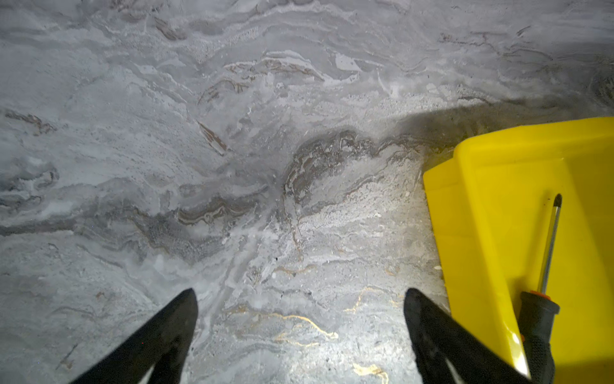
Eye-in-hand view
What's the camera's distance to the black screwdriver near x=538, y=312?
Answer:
19.6 cm
